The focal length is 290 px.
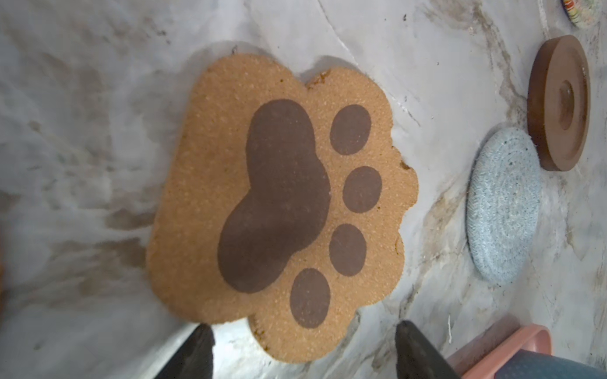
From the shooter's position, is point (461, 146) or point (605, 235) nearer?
point (461, 146)

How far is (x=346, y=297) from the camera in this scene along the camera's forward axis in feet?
0.452

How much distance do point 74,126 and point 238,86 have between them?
0.159 ft

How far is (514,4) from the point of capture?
0.212 m

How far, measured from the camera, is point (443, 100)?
0.574ft

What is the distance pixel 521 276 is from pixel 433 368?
23.7 centimetres

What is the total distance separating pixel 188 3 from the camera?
9.5cm

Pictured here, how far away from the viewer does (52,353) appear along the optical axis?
3.34 inches

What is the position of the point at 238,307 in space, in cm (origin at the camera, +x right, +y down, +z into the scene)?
(-2.4, 3.9, 10.9)

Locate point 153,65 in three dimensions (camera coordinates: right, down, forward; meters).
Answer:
(-0.047, -0.036, 0.091)

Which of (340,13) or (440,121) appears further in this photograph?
(440,121)

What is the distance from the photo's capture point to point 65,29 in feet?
0.259

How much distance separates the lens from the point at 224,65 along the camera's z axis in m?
0.097

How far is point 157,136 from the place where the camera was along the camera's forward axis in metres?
0.093

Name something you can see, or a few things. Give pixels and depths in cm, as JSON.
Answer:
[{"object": "paw-print coaster", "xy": [279, 202], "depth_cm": 11.4}]

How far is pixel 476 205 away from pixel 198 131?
177 millimetres

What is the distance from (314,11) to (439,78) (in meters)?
0.090

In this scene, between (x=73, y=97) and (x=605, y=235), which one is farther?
(x=605, y=235)
